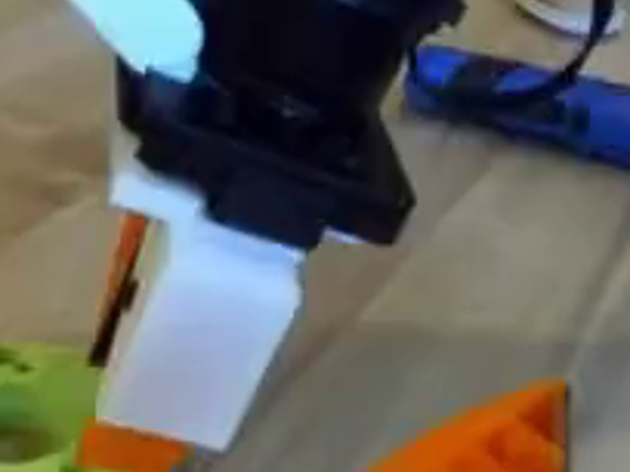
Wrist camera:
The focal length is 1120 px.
<question>Guess how far the blue screwdriver located at column 582, row 109 is from the lens. (Unit: mm)</question>
<answer>roughly 625 millimeters</answer>
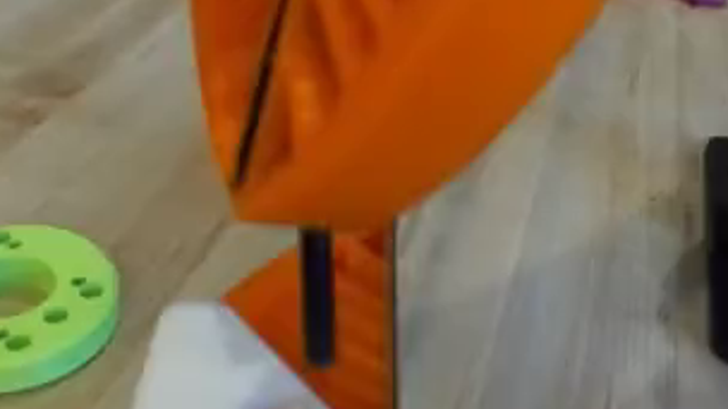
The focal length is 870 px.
<question>Guess how far the yellow-green disc located at column 5, row 292 is from the lens. (Unit: mm)</question>
<answer>roughly 394 millimeters</answer>
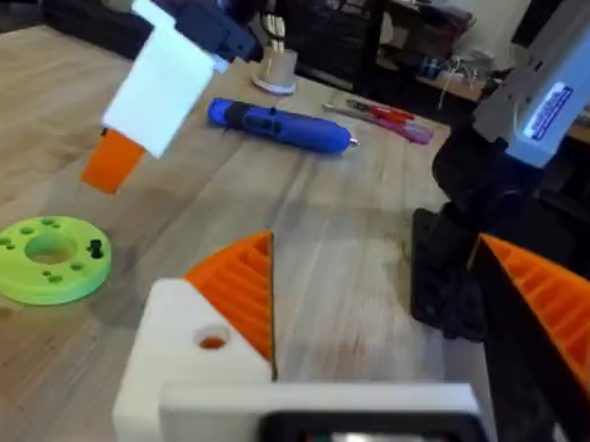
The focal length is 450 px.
<question>Guess how far the yellow-green disc located at column 49, row 257 is from the lens. (Unit: mm)</question>
<answer>roughly 357 millimeters</answer>
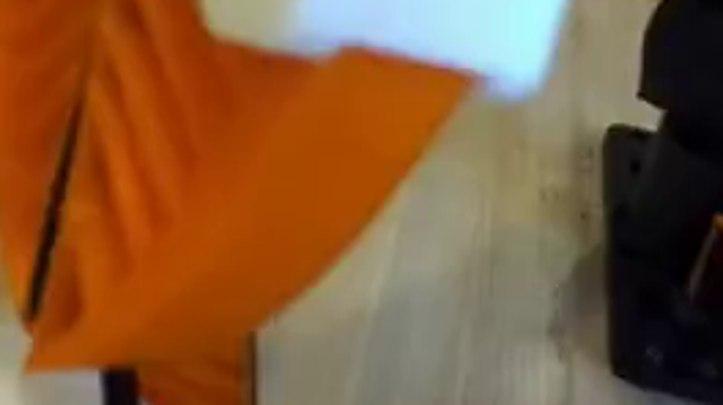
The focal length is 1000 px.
<question>Guess how far the spot at pixel column 538, row 381 is from the lens. (Unit: mm)</question>
<answer>roughly 417 millimeters</answer>
